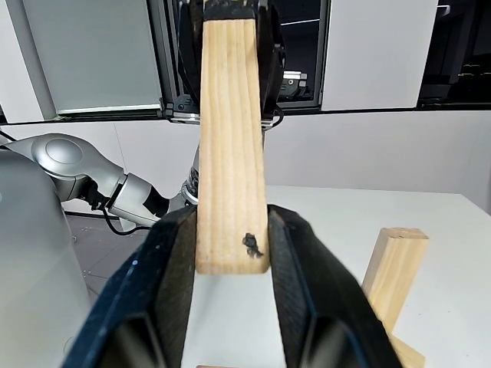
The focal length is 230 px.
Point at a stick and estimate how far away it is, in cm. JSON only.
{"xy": [229, 115], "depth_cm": 11.4}
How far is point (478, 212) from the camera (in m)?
0.652
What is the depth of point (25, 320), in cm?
23.9
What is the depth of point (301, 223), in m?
0.077
